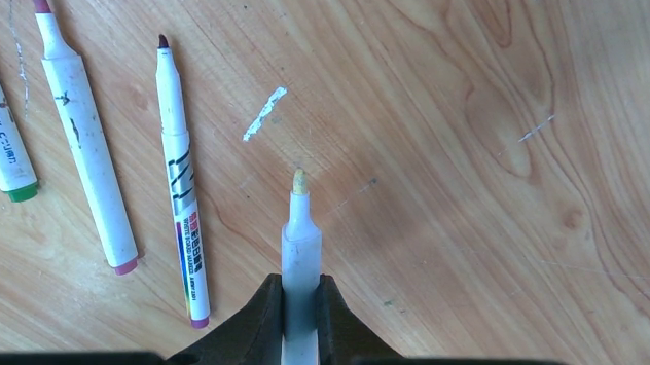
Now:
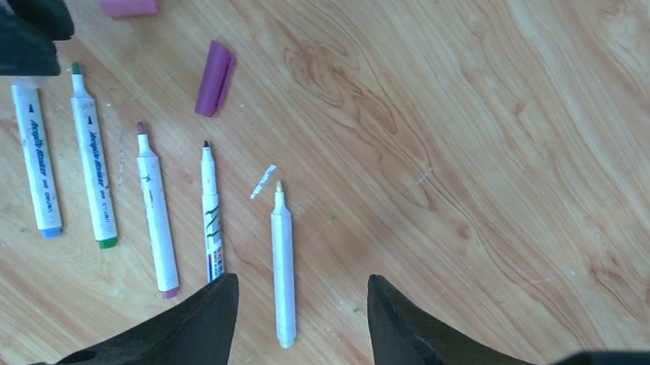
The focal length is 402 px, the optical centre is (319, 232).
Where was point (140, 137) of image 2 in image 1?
[41, 19]
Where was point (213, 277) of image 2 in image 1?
[185, 253]
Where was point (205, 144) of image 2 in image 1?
[161, 42]
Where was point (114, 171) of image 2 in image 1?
[12, 76]
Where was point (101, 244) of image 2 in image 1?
[10, 196]
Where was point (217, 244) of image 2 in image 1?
[190, 208]
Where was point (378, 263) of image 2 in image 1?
[431, 250]
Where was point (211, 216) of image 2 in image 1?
[178, 167]
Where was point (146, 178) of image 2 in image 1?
[62, 98]
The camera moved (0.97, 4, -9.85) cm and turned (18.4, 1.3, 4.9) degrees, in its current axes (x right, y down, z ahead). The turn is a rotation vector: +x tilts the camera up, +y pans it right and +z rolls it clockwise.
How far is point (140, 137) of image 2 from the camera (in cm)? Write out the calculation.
In image 1: (41, 19)
Lens distortion: small
Without the rotation = (41, 19) rotated by (-18.4, -1.3, -4.9) degrees = (45, 184)
Parallax in x = 45 − 140 = -95 px
Pixels from centre = 45 − 319 = -274 px
Depth = (focal length × move right − pixels from centre × move ahead) ÷ parallax = (402 × 0.97 − (-274) × (-9.85)) ÷ (-95) = (389.94 − 2698.9) ÷ (-95) = -2308.96 ÷ (-95) = 24.3 cm
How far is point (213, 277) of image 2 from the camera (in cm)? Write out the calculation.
In image 1: (185, 253)
Lens distortion: small
Without the rotation = (185, 253) rotated by (-18.4, -1.3, -4.9) degrees = (172, 403)
Parallax in y = 403 − 277 = 126 px
Pixels from centre = 403 − 232 = 171 px
Depth = (focal length × move down − pixels from centre × move ahead) ÷ parallax = (402 × 4 − 171 × (-9.85)) ÷ 126 = (1608 − (-1684.35)) ÷ 126 = 3292.35 ÷ 126 = 26.1 cm
